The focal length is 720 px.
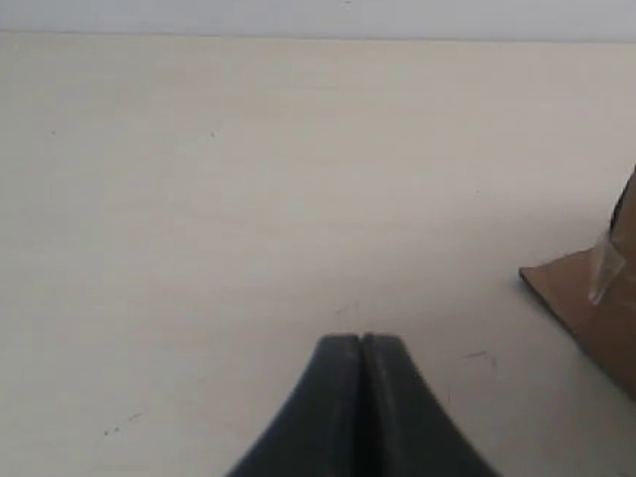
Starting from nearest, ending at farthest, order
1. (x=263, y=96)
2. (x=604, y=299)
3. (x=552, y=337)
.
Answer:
(x=604, y=299) < (x=552, y=337) < (x=263, y=96)

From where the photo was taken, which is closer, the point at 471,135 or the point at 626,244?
the point at 626,244

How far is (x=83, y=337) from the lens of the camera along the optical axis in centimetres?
37.1

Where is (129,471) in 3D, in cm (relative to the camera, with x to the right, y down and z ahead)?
(-7.7, 9.5, 31.2)

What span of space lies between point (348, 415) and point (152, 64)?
0.57 meters

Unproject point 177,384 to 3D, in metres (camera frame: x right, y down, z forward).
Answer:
(-0.064, 0.067, 0.346)

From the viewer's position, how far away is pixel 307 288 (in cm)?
39.3

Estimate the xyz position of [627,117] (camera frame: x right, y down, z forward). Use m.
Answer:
(0.234, -0.091, 0.534)

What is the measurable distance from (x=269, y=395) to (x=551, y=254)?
18.2 centimetres

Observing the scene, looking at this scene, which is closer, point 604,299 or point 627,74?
point 604,299

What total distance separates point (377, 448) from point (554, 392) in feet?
0.88

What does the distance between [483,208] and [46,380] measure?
26.0 cm

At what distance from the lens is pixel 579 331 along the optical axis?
35.5cm

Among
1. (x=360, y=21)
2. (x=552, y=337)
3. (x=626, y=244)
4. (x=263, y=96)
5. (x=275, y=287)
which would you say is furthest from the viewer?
(x=360, y=21)

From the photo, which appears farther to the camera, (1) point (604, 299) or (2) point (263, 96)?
(2) point (263, 96)

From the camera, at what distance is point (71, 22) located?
0.67 m

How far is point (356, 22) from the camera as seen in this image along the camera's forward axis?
0.65 metres

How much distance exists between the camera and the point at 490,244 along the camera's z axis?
419mm

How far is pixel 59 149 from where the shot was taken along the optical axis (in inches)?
20.14

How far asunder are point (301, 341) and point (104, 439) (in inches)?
3.86

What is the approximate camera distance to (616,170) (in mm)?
477

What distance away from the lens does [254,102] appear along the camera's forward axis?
562 millimetres

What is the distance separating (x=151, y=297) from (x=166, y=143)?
0.16 m
